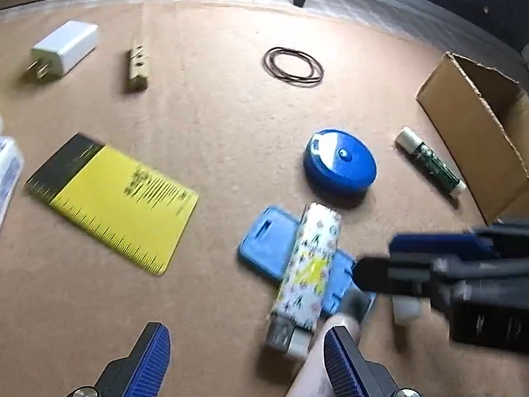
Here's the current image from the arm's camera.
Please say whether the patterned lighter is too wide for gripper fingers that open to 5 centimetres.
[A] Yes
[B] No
B

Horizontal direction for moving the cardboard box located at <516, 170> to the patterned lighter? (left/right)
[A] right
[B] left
B

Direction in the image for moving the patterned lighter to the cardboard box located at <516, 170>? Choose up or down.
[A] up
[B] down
A

